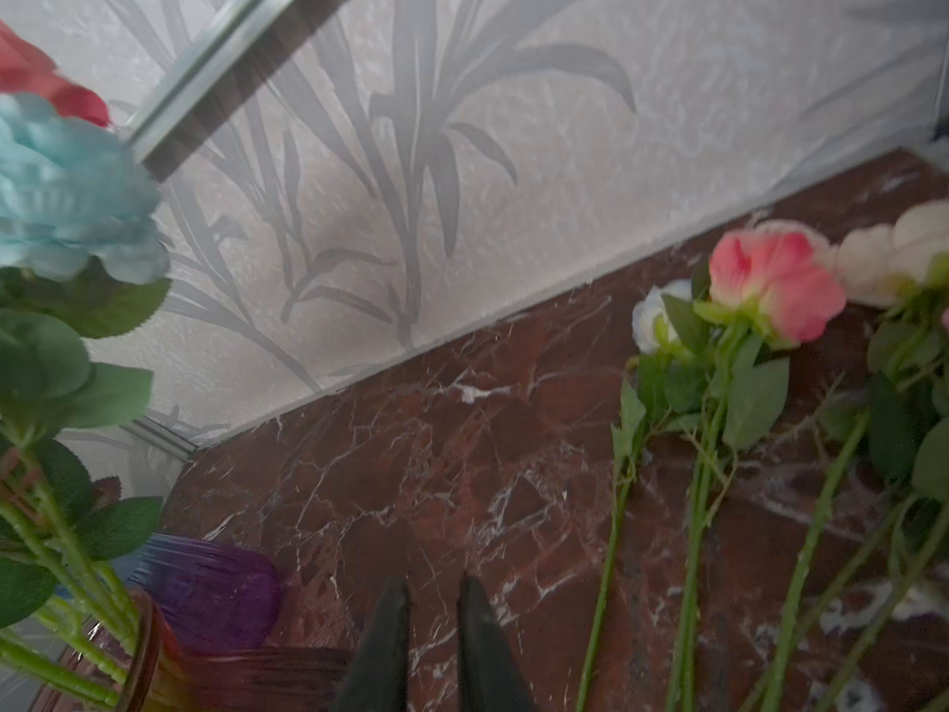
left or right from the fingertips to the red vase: left
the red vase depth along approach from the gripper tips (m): 0.09
